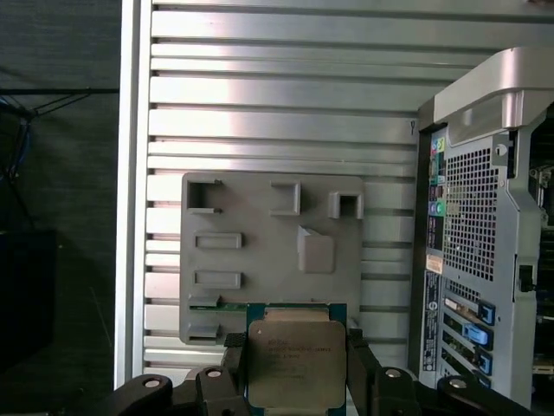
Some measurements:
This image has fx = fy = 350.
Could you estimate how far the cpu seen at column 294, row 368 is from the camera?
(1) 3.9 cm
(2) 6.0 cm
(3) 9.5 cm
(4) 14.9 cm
4

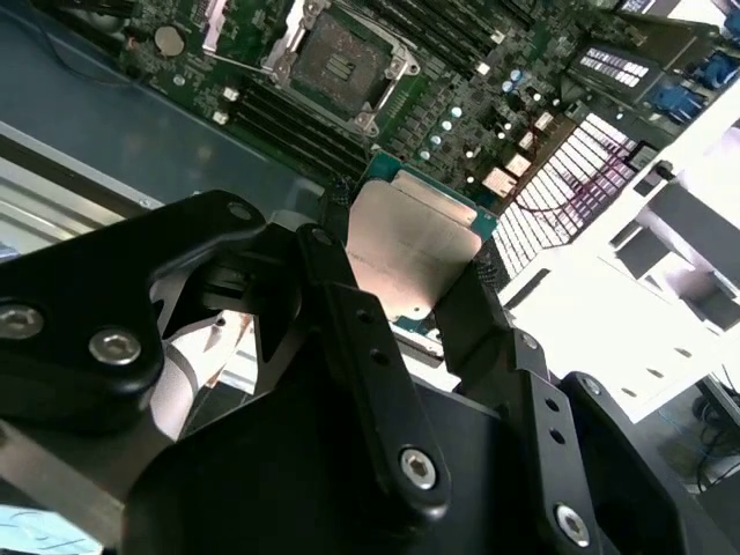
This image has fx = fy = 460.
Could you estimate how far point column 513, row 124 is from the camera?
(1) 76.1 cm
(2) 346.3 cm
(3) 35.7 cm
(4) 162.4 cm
3

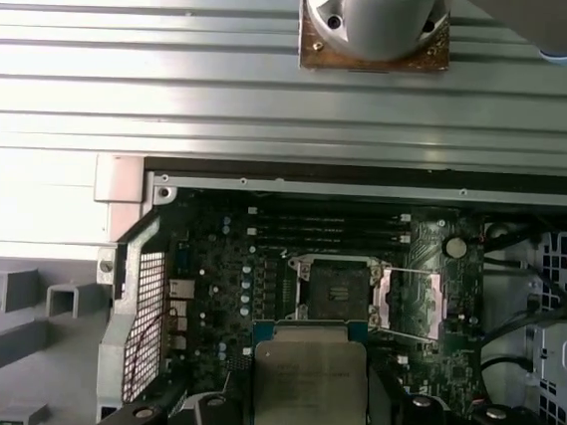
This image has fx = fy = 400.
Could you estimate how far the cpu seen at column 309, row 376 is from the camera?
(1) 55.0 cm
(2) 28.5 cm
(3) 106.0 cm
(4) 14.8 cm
4

